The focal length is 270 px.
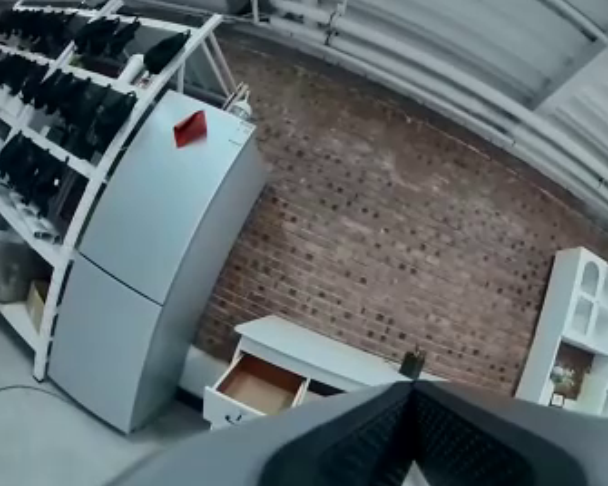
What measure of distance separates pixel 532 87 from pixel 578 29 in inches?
23.40

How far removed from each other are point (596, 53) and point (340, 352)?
7.383ft

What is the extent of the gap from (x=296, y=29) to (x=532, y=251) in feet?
7.834

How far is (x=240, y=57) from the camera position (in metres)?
2.038

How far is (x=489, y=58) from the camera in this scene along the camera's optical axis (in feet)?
4.800

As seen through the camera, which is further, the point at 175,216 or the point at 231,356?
the point at 231,356

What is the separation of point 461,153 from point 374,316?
4.429 ft

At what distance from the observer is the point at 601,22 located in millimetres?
671

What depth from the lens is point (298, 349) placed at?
46.85 inches

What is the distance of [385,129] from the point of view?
5.958ft

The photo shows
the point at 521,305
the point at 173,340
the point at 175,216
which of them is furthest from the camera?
the point at 521,305

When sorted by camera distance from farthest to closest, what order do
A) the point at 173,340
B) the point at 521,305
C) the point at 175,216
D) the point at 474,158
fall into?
1. the point at 474,158
2. the point at 521,305
3. the point at 173,340
4. the point at 175,216

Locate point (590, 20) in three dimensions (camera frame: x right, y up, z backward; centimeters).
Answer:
(144.4, 134.0, -71.6)

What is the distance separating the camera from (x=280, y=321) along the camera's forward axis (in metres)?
1.569

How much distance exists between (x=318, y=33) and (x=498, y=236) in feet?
6.356

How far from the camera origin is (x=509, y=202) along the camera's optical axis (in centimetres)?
163.4

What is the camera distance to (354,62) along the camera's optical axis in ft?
5.646

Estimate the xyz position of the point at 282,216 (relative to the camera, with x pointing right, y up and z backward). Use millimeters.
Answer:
(-139, 164, -1783)

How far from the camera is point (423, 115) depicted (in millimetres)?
1813

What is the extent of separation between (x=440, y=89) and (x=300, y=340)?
1787 millimetres

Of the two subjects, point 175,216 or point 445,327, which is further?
point 445,327

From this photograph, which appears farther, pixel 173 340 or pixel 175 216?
pixel 173 340

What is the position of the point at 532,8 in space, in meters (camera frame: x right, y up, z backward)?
(1.188, 1.463, -0.941)
